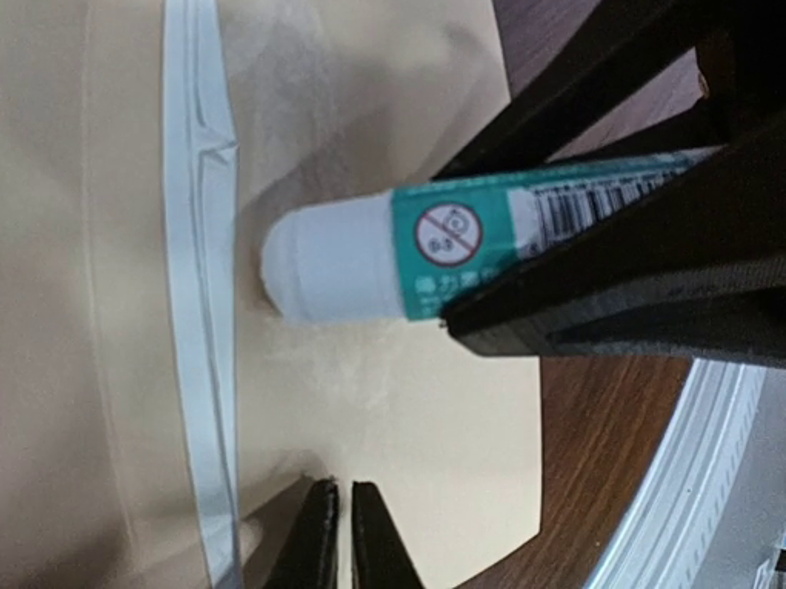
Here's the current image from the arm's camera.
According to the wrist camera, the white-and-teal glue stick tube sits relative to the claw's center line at 2.0in up.
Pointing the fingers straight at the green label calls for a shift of 0.7in right and 2.2in up.
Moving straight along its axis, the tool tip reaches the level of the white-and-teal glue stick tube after 0.3in.
